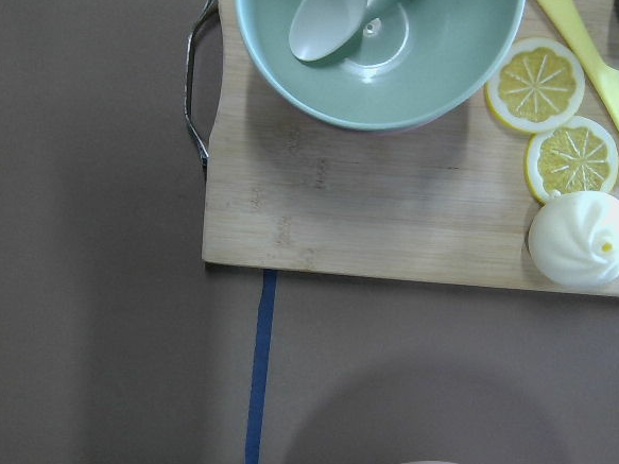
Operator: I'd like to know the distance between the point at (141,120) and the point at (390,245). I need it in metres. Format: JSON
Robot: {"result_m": 0.179}
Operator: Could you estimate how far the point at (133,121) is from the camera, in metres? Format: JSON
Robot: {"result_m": 0.314}
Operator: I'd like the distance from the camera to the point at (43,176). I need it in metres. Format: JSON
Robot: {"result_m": 0.316}
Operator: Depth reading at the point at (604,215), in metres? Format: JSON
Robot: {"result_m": 0.287}
